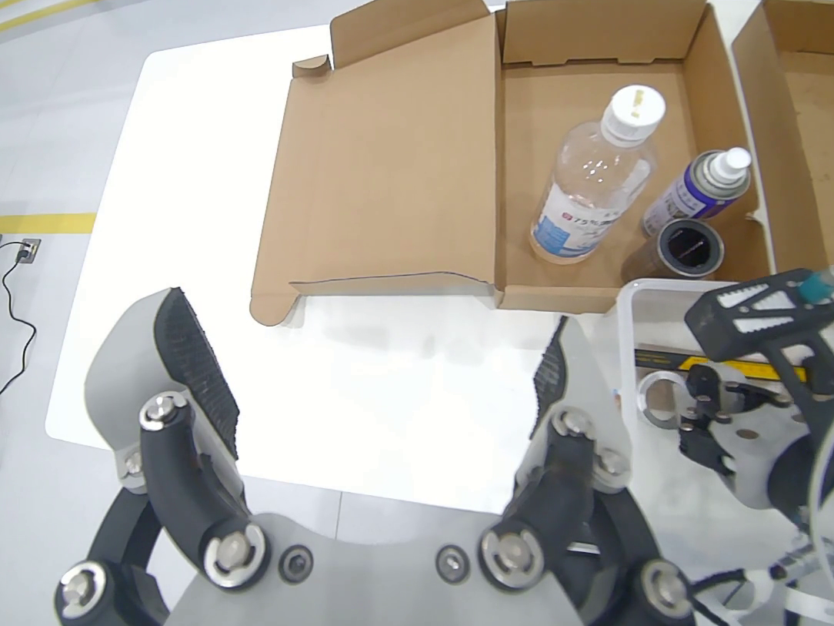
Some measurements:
0.084 meters of clearance, enough for the spray can seen at 698,193?
=> Yep
what length is the spray can seen at 698,193
[meters]
=> 0.105 meters
What is the direct line distance between the spray can seen at 698,193 and the black can seen at 691,250? [meters]
=> 0.047 meters
Guess how far the spray can seen at 698,193 is from the lens. [meters]
=> 0.276 meters
Give the depth of the black can seen at 691,250 relative to the camera. [meters]
=> 0.295 meters
